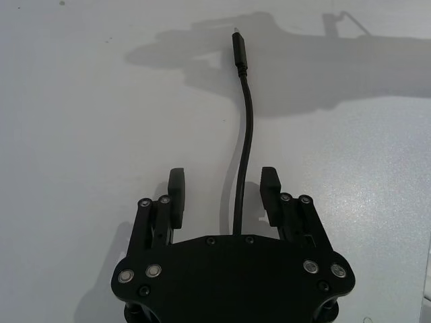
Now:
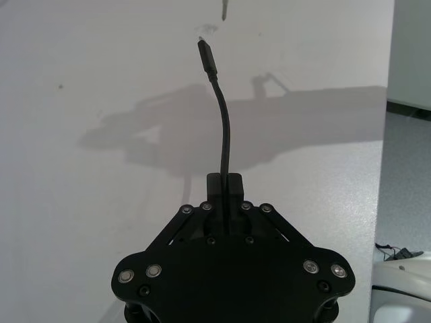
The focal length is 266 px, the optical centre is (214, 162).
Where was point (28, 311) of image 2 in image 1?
[11, 263]
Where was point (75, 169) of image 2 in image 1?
[76, 107]
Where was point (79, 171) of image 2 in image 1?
[82, 109]
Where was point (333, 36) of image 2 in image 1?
out of view
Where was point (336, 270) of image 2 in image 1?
on the gripper
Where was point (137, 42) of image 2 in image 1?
out of view
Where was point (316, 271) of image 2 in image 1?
on the gripper
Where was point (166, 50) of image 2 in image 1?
out of view
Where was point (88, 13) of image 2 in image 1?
out of view
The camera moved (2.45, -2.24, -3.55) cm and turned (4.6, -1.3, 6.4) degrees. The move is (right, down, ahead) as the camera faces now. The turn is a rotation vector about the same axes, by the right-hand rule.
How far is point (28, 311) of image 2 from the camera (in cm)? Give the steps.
Match in image 1: (11, 263)
Lens distortion: small
Corrected for the turn = (11, 263) rotated by (-4.6, 1.3, -6.4) degrees = (27, 309)
Parallax in y = 309 - 311 = -2 px, too small to triangulate
Depth ≈ 20.3 cm
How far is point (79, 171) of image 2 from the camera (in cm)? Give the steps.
Match in image 1: (82, 109)
Lens distortion: small
Corrected for the turn = (82, 109) rotated by (-4.6, 1.3, -6.4) degrees = (87, 146)
Parallax in y = 146 - 171 = -25 px
Pixels from centre = 146 - 162 = -16 px
Depth = (focal length * move down - pixels from centre * move ahead) / parallax = (266 * (-2.24) - (-16) * (-3.55)) / (-25) = (-595.84 - 56.8) / (-25) = -652.64 / (-25) = 26.1 cm
